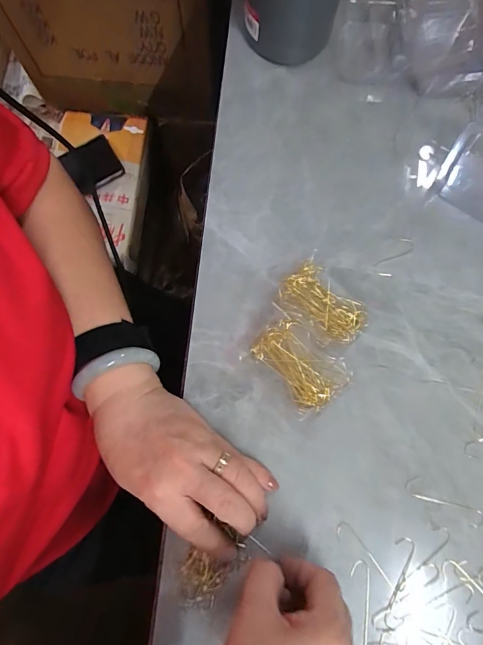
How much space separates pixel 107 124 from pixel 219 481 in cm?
63.8

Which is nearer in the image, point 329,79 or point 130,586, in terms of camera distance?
point 329,79

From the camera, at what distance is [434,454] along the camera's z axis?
1.013 feet

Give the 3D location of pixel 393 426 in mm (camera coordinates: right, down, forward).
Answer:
(122, 83, 313)

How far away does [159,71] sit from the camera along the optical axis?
2.121 ft

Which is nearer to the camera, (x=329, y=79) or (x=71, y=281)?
(x=71, y=281)

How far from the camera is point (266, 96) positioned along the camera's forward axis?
0.38 meters

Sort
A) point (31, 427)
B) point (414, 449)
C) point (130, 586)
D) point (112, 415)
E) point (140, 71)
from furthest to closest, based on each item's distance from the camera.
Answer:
1. point (140, 71)
2. point (130, 586)
3. point (414, 449)
4. point (112, 415)
5. point (31, 427)

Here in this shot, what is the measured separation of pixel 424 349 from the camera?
0.33 m

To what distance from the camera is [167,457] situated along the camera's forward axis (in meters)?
0.26

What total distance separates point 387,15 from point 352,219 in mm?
213

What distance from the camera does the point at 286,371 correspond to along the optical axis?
11.79 inches

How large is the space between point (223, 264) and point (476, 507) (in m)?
0.28

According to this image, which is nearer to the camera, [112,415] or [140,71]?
[112,415]

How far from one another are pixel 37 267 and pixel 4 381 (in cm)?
7.2

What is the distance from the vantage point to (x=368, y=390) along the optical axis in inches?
12.55

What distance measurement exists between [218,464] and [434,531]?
173 mm

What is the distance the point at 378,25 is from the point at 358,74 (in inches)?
2.38

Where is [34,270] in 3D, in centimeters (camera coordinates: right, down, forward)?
(-12.8, -3.2, 24.4)

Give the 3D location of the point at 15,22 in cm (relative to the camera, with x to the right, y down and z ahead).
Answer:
(-33.6, -44.5, 58.3)

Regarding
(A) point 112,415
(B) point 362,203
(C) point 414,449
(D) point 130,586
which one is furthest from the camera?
(D) point 130,586

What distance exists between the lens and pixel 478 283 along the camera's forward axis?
0.34 meters

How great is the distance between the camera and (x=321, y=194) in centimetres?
35.4
